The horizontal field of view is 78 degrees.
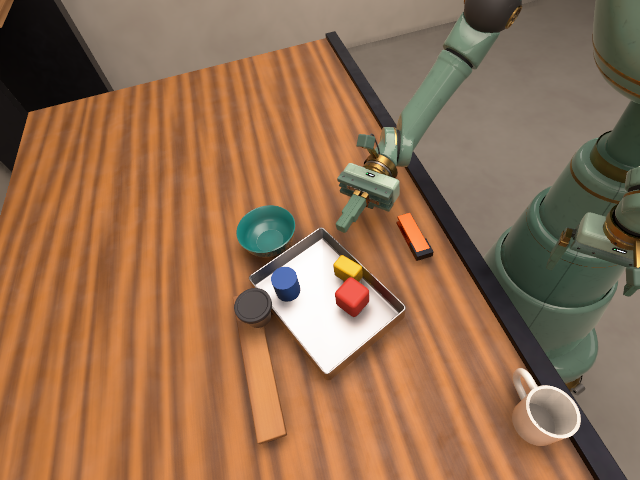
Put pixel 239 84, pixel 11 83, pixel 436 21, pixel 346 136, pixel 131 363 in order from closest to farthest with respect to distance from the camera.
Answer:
pixel 131 363, pixel 346 136, pixel 239 84, pixel 11 83, pixel 436 21

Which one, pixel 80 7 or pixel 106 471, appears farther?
pixel 80 7

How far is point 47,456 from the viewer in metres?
0.633

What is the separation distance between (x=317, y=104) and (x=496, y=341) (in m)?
0.762

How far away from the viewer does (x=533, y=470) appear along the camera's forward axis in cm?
55.6

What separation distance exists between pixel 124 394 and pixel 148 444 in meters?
0.101

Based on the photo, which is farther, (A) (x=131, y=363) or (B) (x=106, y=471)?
(A) (x=131, y=363)

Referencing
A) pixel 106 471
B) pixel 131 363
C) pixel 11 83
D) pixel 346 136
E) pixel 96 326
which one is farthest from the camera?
pixel 11 83

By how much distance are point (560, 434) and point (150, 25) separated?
9.100 ft

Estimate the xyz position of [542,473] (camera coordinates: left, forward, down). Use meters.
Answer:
(-0.310, 0.553, 0.325)

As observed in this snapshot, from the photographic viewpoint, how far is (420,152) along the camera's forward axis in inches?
84.96

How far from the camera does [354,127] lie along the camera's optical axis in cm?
102.8

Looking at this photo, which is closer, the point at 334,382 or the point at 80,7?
the point at 334,382

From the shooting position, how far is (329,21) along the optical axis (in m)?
2.671

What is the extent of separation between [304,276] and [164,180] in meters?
0.467

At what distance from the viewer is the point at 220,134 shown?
106.8cm

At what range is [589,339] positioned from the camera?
1231 millimetres

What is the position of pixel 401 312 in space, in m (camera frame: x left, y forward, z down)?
(-0.139, 0.674, 0.123)

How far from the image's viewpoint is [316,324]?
0.714 metres

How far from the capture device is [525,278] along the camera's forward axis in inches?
40.38

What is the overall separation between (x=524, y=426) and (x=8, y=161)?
2.493 m

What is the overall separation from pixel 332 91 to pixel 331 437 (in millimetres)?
894

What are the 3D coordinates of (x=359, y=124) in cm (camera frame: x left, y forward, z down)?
(-10.3, 103.3, -30.1)
